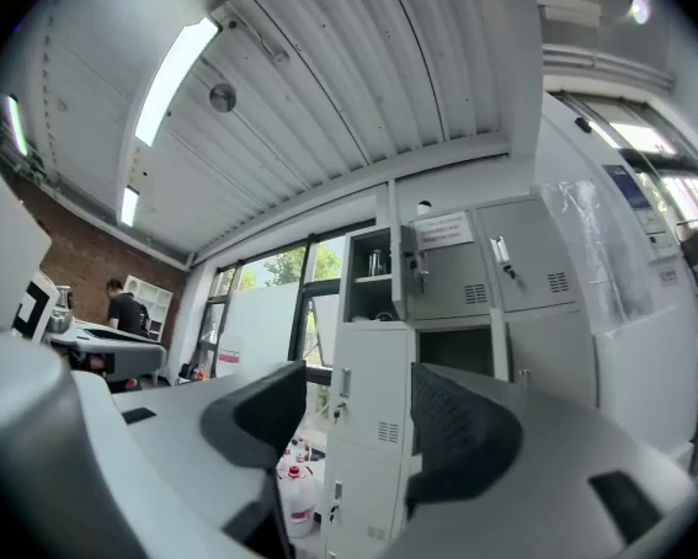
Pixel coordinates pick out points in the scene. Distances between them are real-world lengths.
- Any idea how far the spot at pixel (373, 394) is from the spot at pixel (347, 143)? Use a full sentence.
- Measured point to point, the spot at pixel (373, 394) and the spot at pixel (347, 143) are 1.76 m apart.
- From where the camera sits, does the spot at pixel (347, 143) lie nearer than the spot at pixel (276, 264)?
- Yes
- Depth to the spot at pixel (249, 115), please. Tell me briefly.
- The spot at pixel (249, 115) sits 1.10 m from the camera.
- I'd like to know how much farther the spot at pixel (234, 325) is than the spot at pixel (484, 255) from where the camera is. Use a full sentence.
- Relative to the camera, the spot at pixel (234, 325) is deeper than the spot at pixel (484, 255) by 1.90 m.
